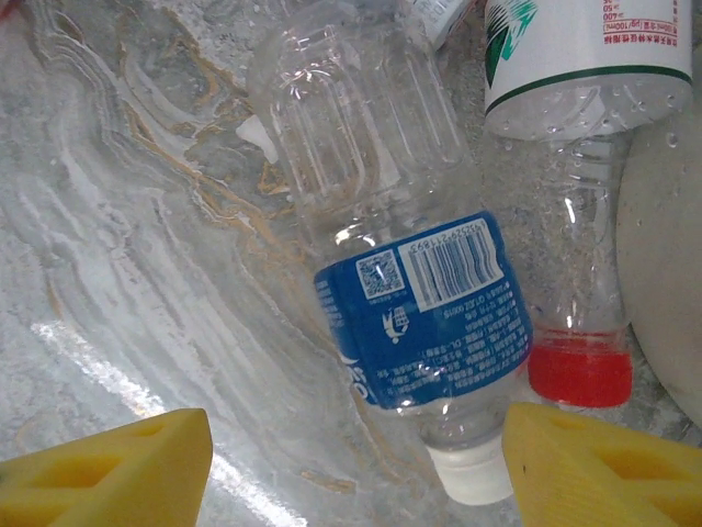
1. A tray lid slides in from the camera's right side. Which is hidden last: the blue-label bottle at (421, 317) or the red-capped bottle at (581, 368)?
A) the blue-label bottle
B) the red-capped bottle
A
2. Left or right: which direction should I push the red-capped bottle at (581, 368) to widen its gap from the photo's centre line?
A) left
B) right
B
